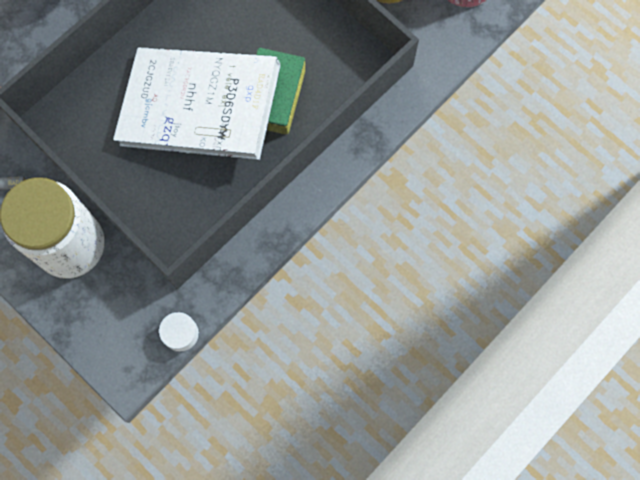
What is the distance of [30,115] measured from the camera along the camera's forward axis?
1.171 meters

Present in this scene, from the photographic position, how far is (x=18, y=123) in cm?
109.1

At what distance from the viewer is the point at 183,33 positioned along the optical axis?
3.927 feet

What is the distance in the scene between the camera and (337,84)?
1.179 m

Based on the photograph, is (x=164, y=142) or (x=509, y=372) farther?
(x=164, y=142)

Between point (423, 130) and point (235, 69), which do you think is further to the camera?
point (423, 130)

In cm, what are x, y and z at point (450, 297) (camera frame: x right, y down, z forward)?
(24.7, 10.9, 181.0)

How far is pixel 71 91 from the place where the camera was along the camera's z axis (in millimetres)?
1178

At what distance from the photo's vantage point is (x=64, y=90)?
1179mm

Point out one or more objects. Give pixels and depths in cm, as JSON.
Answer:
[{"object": "book", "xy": [198, 102], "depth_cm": 112.9}, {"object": "cap", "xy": [178, 331], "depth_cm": 108.0}]

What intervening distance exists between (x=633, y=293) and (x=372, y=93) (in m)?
0.646

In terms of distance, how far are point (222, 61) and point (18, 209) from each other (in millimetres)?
304

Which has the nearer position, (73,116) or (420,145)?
(73,116)

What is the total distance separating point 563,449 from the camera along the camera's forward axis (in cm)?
174.0

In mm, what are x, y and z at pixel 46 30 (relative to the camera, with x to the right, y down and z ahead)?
(-344, -264, 1202)

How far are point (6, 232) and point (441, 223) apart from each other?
1022mm

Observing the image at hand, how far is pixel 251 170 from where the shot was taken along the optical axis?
1152 millimetres

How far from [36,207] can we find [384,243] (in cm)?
93.9
